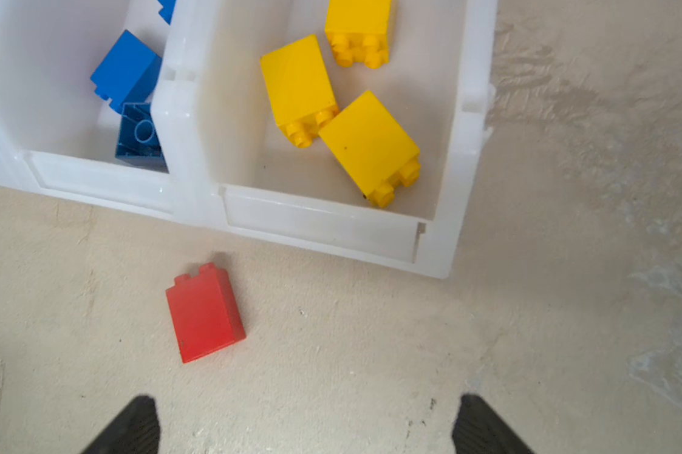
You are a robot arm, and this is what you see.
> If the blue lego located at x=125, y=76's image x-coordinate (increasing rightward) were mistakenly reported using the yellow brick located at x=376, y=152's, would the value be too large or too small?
too large
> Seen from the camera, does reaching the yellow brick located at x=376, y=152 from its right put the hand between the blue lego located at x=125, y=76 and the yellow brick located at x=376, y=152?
no
